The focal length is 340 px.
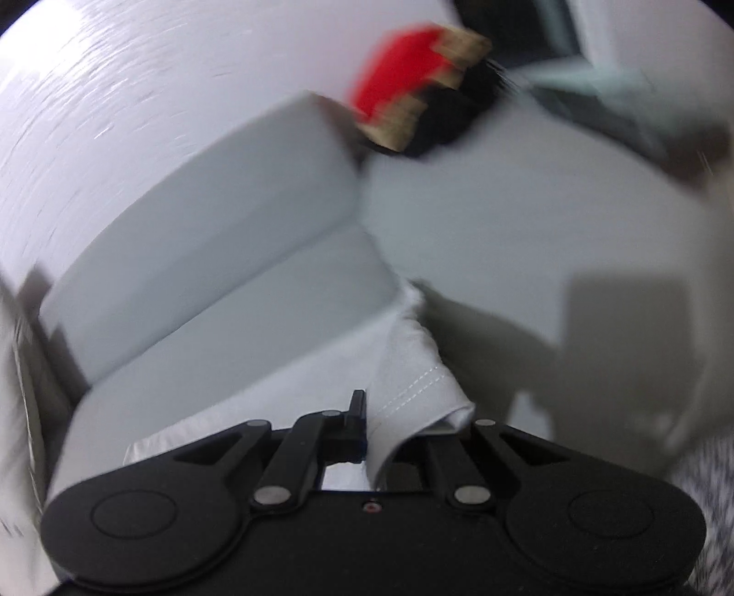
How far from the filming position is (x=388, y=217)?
1.472 feet

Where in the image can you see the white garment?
(412, 381)

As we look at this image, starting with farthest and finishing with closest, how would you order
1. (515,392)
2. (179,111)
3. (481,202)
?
1. (179,111)
2. (481,202)
3. (515,392)

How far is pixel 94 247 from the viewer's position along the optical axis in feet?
1.809

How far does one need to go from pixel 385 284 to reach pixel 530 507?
0.369 m

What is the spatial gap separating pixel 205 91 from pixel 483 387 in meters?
0.711

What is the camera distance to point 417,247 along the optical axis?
375 mm

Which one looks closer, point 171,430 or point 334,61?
point 171,430

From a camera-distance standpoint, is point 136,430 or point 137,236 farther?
point 137,236

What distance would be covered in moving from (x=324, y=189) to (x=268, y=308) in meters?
0.229

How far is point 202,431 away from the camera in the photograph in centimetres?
36.3

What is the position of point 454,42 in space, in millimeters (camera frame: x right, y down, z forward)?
(113, -412, 373)

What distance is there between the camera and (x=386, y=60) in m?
0.427

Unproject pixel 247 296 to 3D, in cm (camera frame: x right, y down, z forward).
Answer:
(-21.6, -4.2, 54.4)

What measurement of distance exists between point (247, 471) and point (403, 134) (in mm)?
475

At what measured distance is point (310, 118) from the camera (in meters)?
0.523

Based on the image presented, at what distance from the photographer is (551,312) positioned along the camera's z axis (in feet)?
0.755

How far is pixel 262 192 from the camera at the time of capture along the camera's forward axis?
0.548 m
